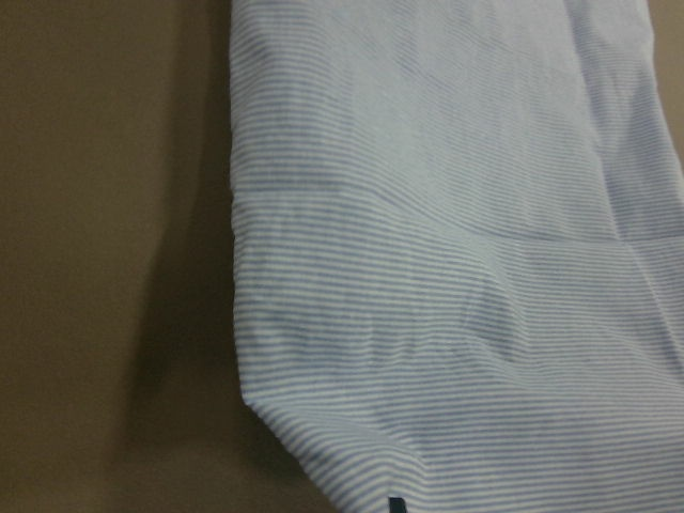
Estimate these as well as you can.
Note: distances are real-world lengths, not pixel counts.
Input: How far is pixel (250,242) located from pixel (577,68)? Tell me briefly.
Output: Somewhere around 26.1 cm.
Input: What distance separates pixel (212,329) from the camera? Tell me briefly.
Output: 16.6 cm.
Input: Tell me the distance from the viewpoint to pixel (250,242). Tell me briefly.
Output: Close to 17.1 cm.
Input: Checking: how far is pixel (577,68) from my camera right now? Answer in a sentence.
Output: Pixel (577,68) sits about 31.8 cm away.
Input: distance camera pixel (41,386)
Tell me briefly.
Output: Depth: 13.7 cm.
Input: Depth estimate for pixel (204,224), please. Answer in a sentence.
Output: The camera is 17.0 cm from pixel (204,224).
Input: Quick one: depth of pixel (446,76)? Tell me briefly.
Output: About 24.0 cm.
